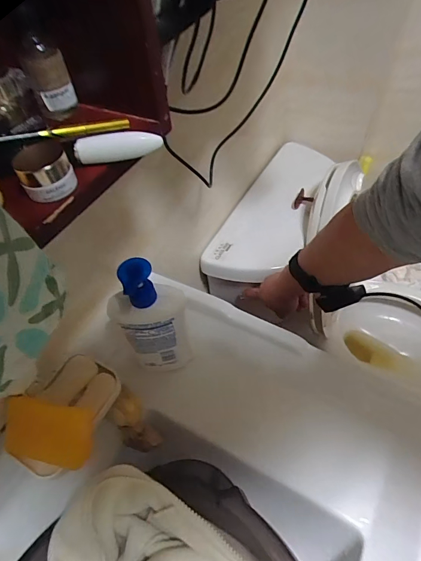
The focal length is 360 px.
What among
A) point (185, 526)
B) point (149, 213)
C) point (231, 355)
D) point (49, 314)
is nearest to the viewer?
point (49, 314)

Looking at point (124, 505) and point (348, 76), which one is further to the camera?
point (348, 76)

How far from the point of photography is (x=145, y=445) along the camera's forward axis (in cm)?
45.1

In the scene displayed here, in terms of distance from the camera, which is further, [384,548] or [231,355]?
[231,355]

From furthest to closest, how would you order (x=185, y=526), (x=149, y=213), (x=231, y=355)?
(x=149, y=213) → (x=231, y=355) → (x=185, y=526)

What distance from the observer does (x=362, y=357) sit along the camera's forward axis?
1.125m

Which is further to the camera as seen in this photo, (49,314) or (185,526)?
(185,526)

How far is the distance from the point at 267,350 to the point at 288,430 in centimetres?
10.1

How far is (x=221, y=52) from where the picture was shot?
0.583 meters

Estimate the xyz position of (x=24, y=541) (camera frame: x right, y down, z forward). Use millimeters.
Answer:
(-206, 288, 407)

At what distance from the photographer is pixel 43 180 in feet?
0.780

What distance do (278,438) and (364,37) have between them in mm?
877

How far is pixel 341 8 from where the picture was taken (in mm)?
717

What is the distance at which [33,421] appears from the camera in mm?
383

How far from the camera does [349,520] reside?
399 millimetres

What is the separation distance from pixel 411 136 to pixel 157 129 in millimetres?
1059

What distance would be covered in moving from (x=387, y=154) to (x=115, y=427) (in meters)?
1.099

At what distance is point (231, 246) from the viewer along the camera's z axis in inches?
30.60

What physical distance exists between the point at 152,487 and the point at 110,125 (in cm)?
32.3

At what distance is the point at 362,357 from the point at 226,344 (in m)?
0.773

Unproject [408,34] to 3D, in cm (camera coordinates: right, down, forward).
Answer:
(47.3, -58.7, 84.4)

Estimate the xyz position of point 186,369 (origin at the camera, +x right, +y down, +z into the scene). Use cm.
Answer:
(-3.3, 12.5, 51.0)

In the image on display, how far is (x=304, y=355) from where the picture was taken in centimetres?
48.2
